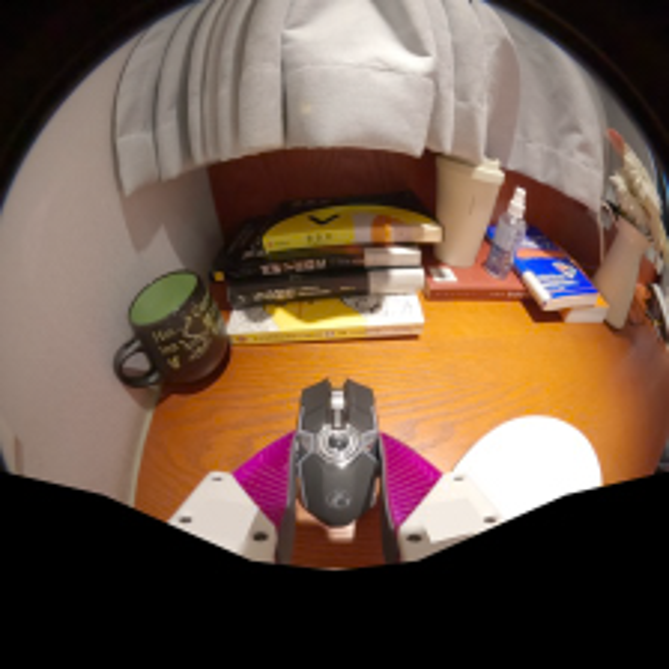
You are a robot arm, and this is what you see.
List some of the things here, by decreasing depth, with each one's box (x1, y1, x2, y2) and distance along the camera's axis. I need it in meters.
book: [424, 239, 529, 302]; 0.315 m
book: [227, 266, 424, 308]; 0.276 m
book: [209, 245, 421, 284]; 0.274 m
book: [227, 296, 424, 343]; 0.274 m
clear spray bottle: [484, 188, 526, 278]; 0.270 m
white cup with lid: [433, 155, 505, 266]; 0.253 m
black mug: [113, 269, 230, 388]; 0.186 m

